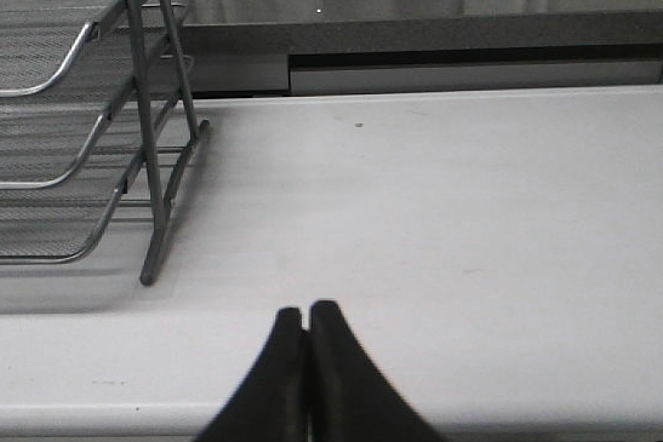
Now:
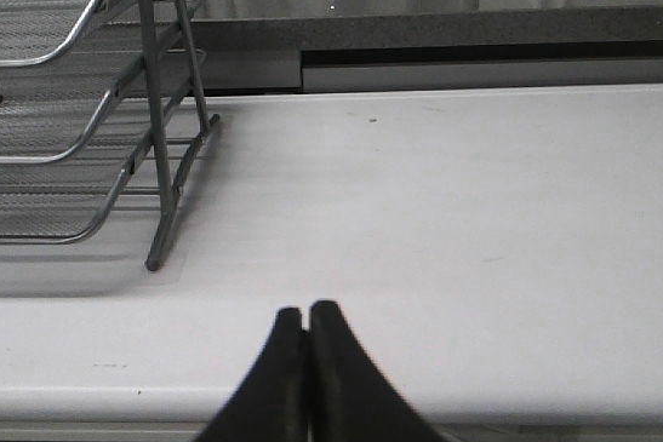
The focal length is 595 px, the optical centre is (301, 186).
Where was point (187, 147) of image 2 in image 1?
[177, 155]
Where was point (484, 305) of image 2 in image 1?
[465, 318]
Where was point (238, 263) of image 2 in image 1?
[229, 276]
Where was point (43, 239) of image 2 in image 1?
[39, 259]
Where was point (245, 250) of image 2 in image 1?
[236, 262]
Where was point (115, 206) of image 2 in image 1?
[108, 217]
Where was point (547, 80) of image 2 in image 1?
[529, 82]
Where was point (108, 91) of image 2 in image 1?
[101, 115]
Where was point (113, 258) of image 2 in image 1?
[108, 272]
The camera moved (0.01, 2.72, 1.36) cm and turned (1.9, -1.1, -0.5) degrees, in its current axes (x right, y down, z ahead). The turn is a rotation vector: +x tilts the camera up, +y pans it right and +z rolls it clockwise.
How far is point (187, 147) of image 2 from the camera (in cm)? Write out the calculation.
Match in image 1: (177, 155)
Lens distortion: small
Corrected for the turn = (177, 155) rotated by (-1.9, 1.1, 0.5) degrees = (189, 174)
Parallax in y = 174 - 147 = 27 px
Pixels from centre = 174 - 186 = -12 px
Depth = (focal length · move down - pixels from centre · move ahead) / parallax = (595 · 2.72 - (-12) · 1.36) / 27 = (1618.4 - (-16.32)) / 27 = 1634.72 / 27 = 60.5 cm
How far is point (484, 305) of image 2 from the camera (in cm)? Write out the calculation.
Match in image 1: (465, 318)
Lens distortion: small
Corrected for the turn = (465, 318) rotated by (-1.9, 1.1, 0.5) degrees = (477, 341)
Parallax in y = 341 - 305 = 36 px
Pixels from centre = 341 - 186 = 155 px
Depth = (focal length · move down - pixels from centre · move ahead) / parallax = (595 · 2.72 - 155 · 1.36) / 36 = (1618.4 - 210.8) / 36 = 1407.6 / 36 = 39.1 cm
